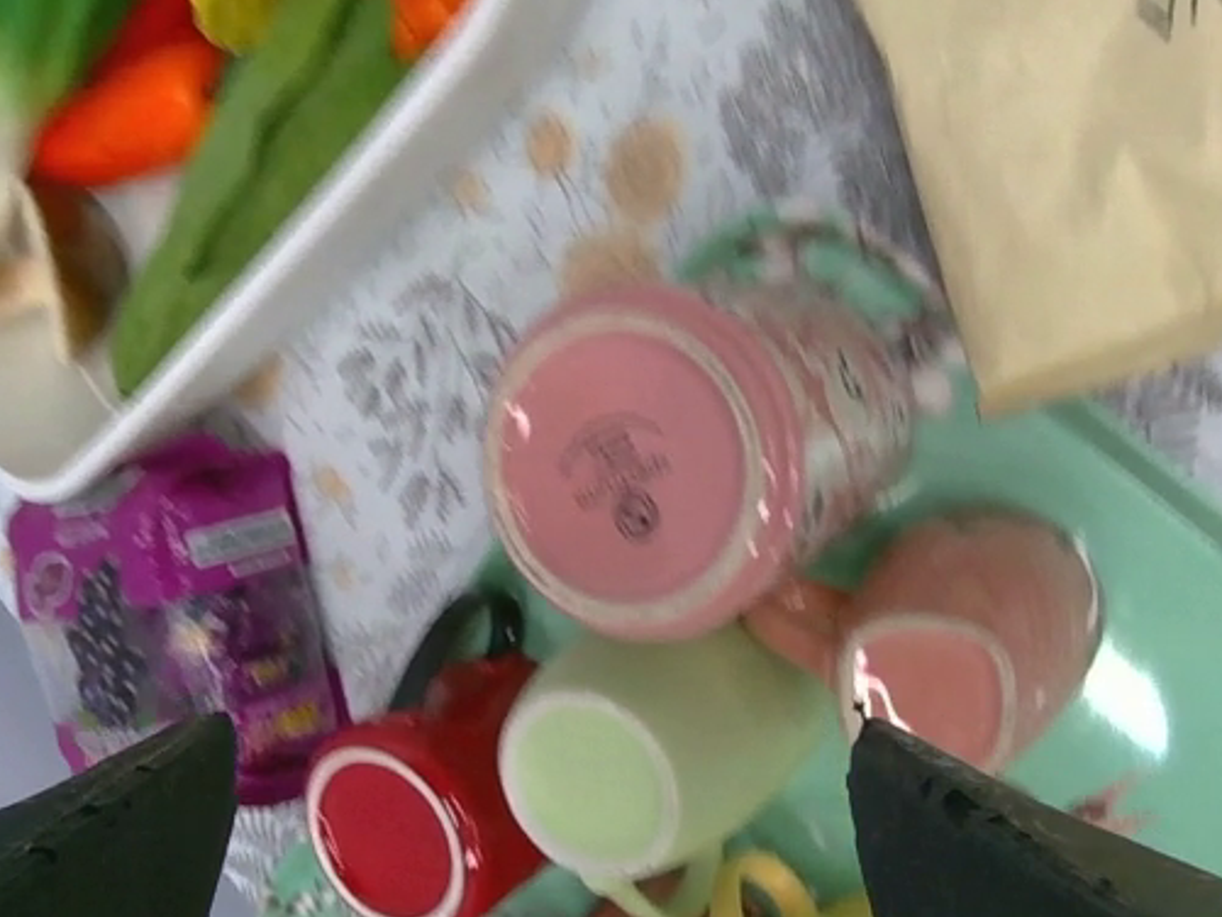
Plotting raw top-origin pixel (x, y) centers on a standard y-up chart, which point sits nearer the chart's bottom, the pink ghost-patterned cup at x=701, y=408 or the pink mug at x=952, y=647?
the pink ghost-patterned cup
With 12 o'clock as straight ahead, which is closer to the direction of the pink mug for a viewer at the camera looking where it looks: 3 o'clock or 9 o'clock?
3 o'clock
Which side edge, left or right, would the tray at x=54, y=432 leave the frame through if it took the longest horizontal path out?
right
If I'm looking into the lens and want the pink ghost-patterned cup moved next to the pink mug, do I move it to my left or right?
left
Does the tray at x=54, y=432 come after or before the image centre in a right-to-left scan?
after
